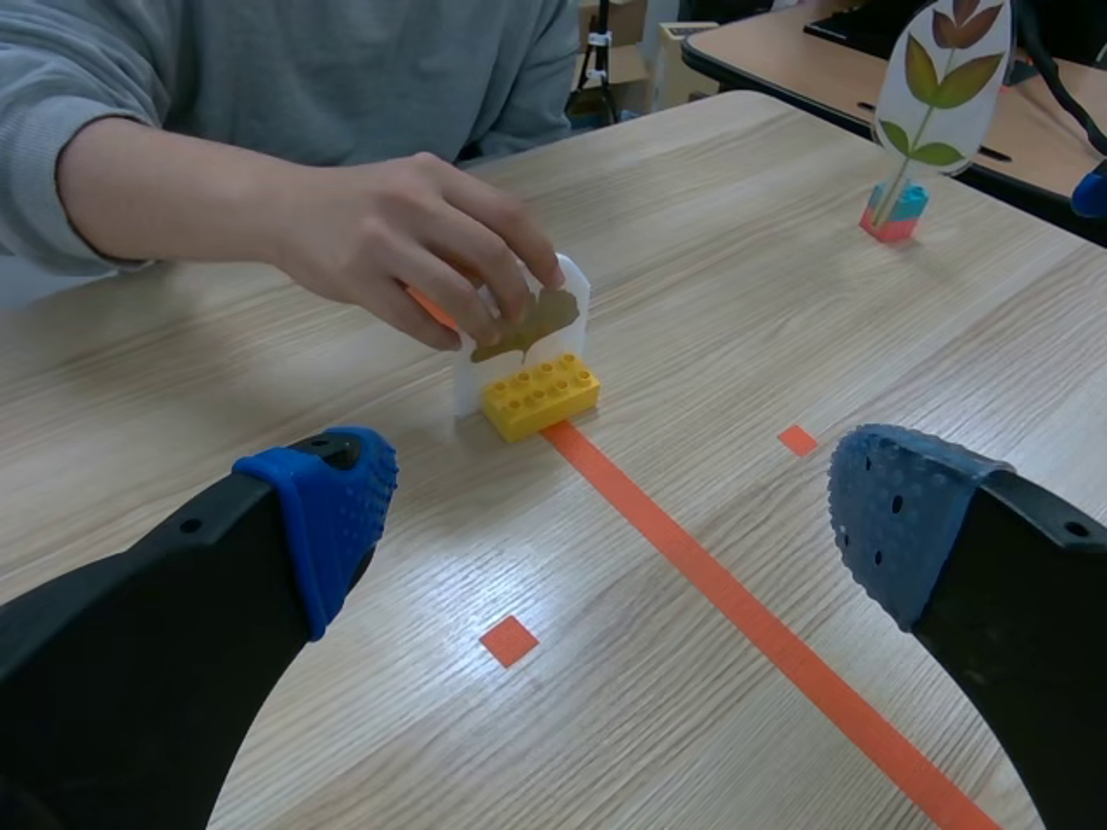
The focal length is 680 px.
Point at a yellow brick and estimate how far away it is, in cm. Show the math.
Position in the image: (543, 396)
Opposite edges: (490, 419), (591, 374)
Span in the image = sqrt((591 - 490)**2 + (419 - 374)**2) = 111 px
Actual span ~ 6.7 cm
Depth = focal length * actual span / span in the image = 680 * 6.7 / 111 = 41.0 cm
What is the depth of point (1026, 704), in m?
0.08
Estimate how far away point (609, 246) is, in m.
0.55
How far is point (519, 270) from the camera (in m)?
0.34
